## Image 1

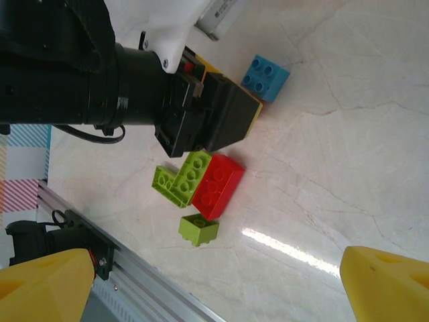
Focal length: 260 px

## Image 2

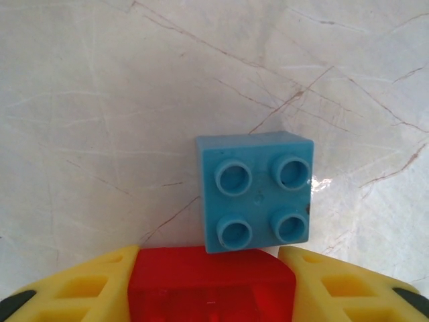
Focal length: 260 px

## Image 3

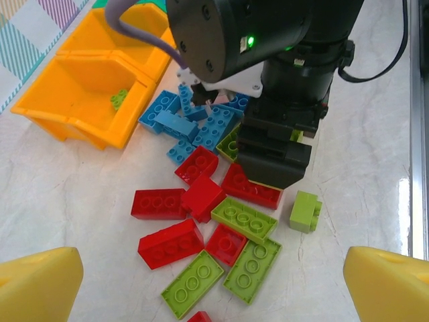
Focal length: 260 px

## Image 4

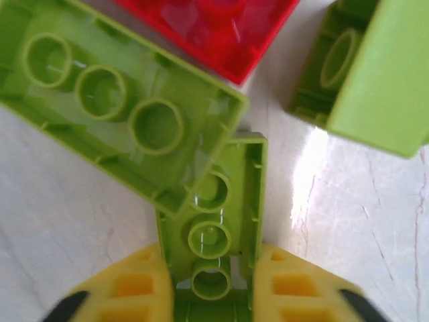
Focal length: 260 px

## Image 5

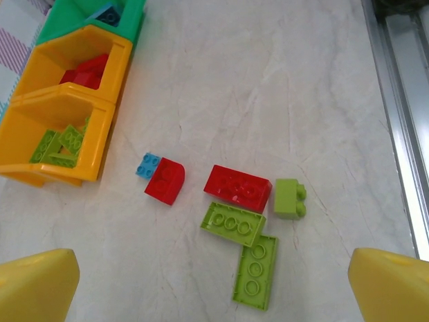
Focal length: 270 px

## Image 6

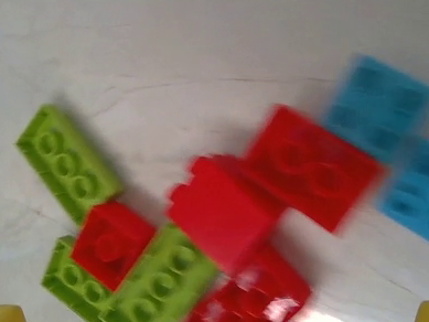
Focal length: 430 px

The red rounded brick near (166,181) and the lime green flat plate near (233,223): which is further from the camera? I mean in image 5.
red rounded brick
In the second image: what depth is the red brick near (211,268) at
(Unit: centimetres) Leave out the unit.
8.0
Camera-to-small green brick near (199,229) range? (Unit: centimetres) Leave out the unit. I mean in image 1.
27.6
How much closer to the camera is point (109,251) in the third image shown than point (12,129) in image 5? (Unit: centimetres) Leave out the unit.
9.9
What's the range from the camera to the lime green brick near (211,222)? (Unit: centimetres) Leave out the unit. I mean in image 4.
7.6
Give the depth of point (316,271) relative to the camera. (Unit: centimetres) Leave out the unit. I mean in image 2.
7.1
